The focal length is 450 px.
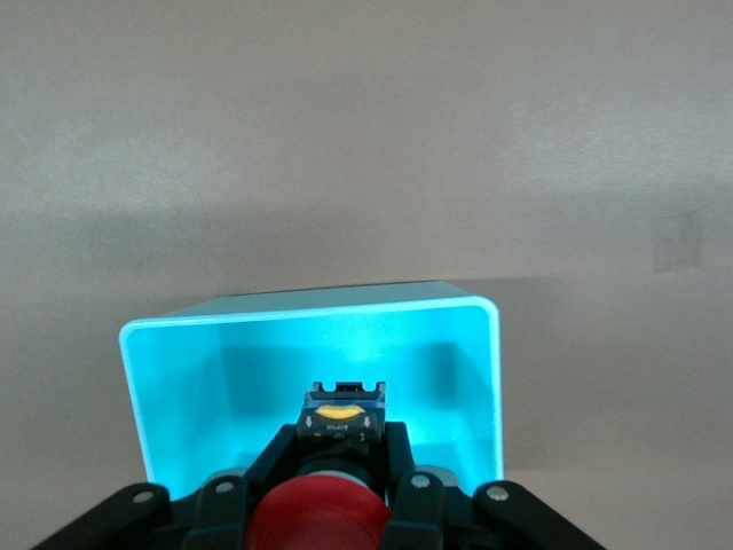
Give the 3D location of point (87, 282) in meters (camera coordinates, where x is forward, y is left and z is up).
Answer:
(0.237, 0.152, -0.001)

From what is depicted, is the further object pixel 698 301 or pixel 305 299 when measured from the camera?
pixel 698 301

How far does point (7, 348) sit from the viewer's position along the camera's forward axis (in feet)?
0.808

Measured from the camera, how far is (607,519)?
251 mm

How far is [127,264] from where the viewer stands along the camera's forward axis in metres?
0.234

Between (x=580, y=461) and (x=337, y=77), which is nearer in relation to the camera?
(x=337, y=77)

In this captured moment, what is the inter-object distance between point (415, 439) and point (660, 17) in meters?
0.238

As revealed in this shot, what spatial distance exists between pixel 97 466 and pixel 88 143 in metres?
0.183

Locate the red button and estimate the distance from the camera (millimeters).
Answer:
[317, 518], 102 millimeters

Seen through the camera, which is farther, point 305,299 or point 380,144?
point 380,144

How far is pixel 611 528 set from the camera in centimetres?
25.3

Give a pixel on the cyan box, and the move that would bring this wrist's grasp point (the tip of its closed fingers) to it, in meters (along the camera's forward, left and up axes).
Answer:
(309,344), offset (0.073, 0.022, 0.028)

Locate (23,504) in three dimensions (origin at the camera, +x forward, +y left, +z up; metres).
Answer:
(0.265, 0.208, -0.135)

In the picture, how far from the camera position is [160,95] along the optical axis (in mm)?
218

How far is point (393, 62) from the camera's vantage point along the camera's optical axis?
0.692 ft

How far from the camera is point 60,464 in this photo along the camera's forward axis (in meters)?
0.259

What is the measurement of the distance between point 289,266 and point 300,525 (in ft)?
0.479

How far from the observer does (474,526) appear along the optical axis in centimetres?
10.5

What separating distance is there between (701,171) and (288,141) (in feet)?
0.665
